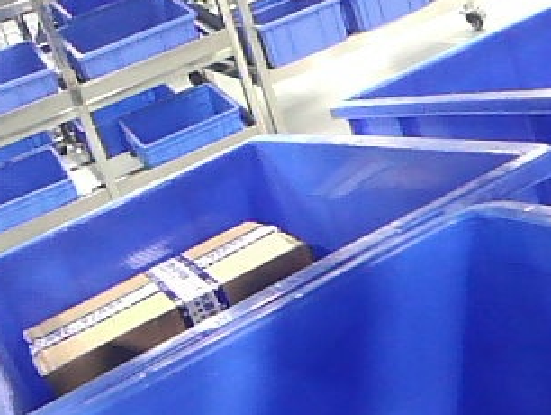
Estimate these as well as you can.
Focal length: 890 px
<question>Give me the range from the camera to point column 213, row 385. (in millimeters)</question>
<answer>430 mm.</answer>
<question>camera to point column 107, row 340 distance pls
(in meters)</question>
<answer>Approximately 0.740 m.</answer>
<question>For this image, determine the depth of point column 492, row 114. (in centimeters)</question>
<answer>About 71.8 cm from the camera.</answer>
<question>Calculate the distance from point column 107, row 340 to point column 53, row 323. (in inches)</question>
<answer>Estimated: 4.3 in.</answer>
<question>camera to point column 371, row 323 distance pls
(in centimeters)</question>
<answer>46.2 cm, roughly.</answer>
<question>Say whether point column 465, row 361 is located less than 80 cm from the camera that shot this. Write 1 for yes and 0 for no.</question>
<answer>1</answer>
